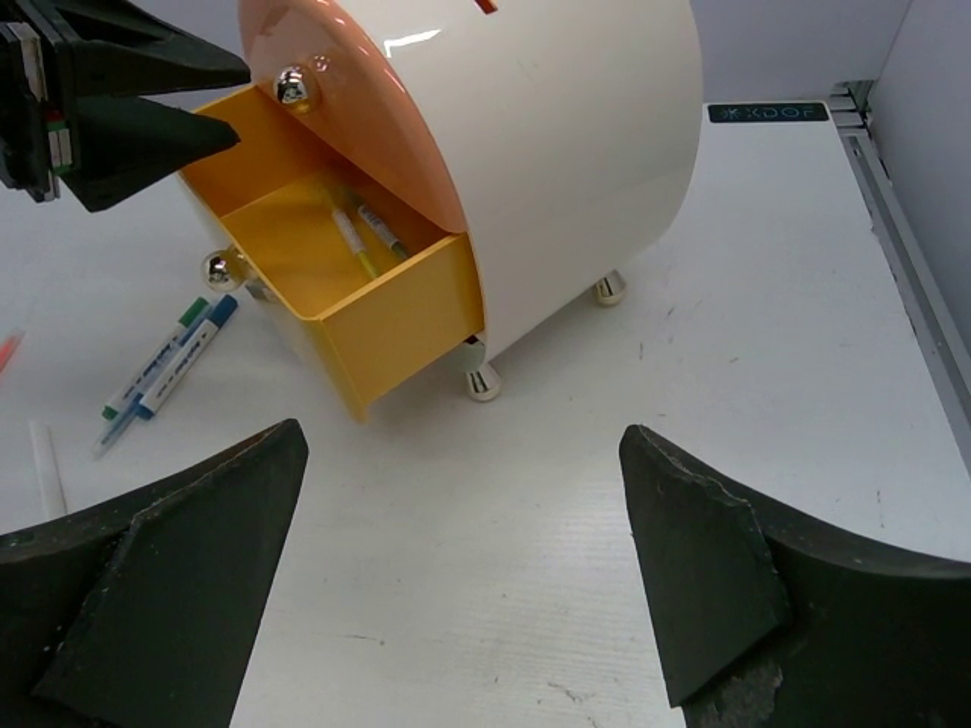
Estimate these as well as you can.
The TCP must translate sideways to align with the cream cylindrical organiser seen at 578,152, by 1.9in to the right.
To line up with the green marker seen at 149,369, the gripper must shift left.
